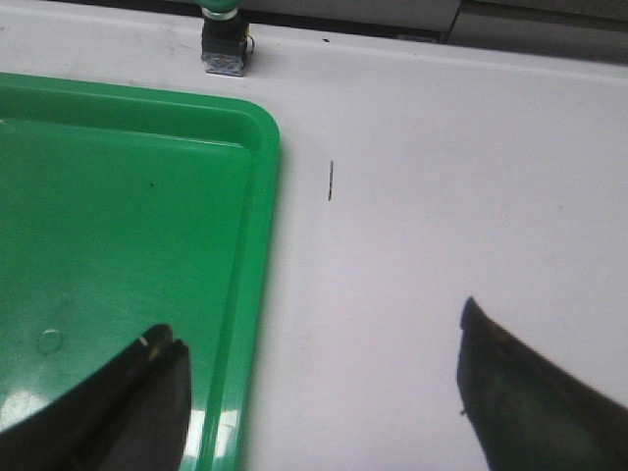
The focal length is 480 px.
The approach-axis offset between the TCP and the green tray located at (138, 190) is twenty-five centimetres.
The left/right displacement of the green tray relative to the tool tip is thirteen centimetres left.
